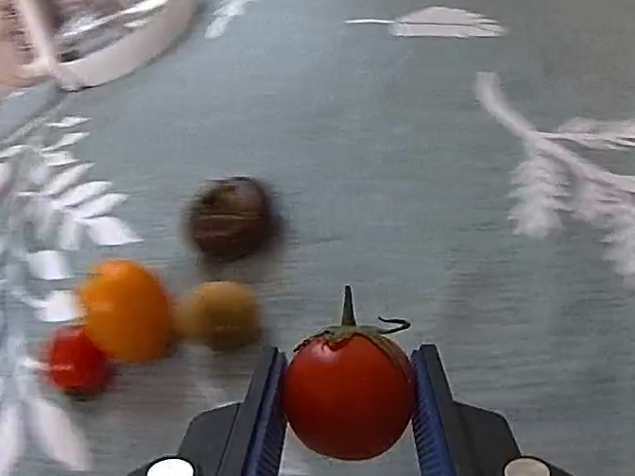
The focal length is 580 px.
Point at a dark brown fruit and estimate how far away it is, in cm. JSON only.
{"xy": [230, 220], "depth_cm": 23.1}
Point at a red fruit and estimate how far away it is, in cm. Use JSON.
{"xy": [77, 365], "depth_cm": 19.9}
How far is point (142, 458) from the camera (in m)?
0.18
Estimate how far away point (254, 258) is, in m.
0.24
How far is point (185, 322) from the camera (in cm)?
20.3
